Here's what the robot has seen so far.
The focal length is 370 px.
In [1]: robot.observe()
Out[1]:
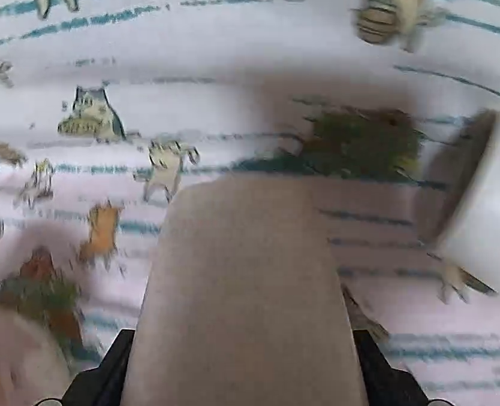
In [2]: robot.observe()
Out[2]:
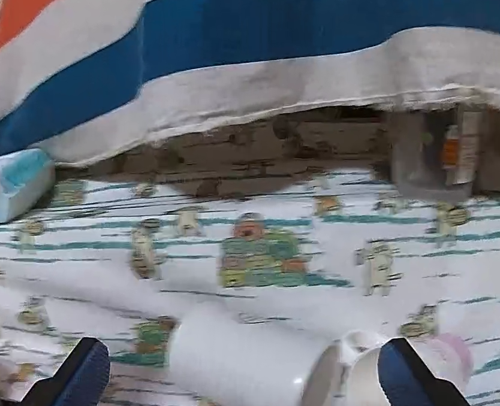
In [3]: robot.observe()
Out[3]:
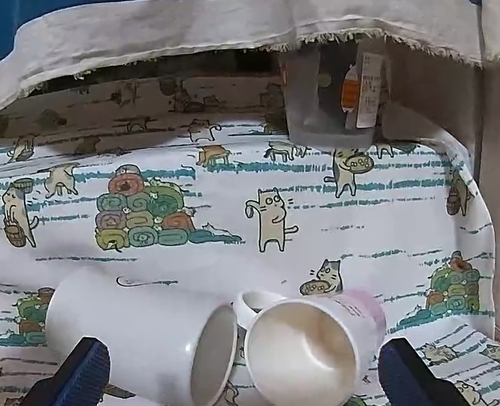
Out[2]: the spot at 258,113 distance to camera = 27.5 cm.
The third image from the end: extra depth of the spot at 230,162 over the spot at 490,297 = 5.4 cm.
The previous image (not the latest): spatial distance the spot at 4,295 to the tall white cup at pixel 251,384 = 29.5 cm.
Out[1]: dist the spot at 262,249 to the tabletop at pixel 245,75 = 8.5 cm.
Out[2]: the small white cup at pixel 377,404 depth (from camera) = 24.7 cm.
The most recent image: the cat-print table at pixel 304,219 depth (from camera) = 29.3 cm.
